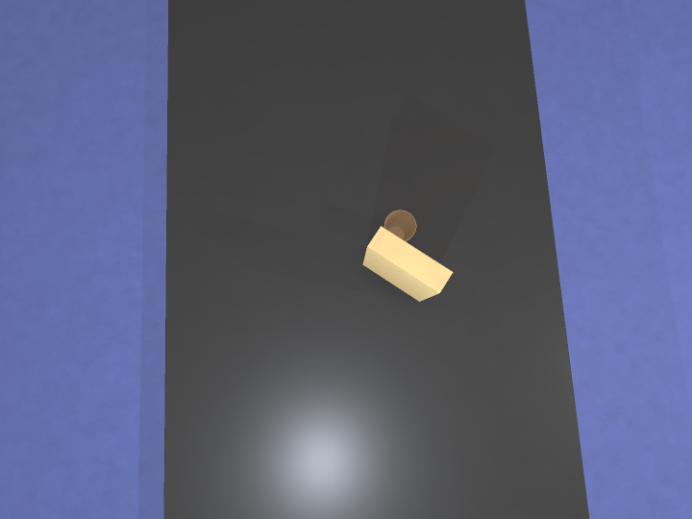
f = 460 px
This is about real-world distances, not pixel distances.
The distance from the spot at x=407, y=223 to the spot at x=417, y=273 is 0.222 m.
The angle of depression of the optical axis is 81°.
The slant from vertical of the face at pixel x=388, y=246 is 90°.
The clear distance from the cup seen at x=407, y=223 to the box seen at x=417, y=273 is 0.020 m.
